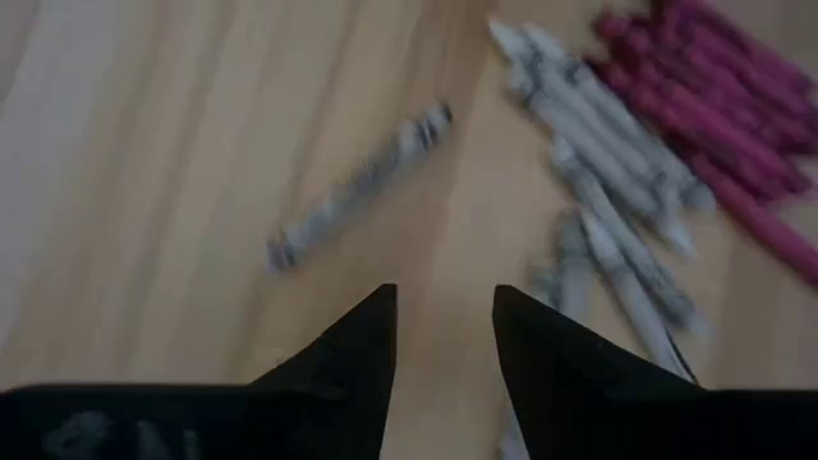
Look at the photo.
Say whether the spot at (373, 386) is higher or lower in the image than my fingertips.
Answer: lower
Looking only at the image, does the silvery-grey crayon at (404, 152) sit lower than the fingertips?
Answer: no
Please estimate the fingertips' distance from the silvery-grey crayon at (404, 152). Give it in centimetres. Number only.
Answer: 5.8
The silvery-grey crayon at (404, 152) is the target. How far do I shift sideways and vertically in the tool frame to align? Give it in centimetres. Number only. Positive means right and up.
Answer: (-1.3, 3.3)
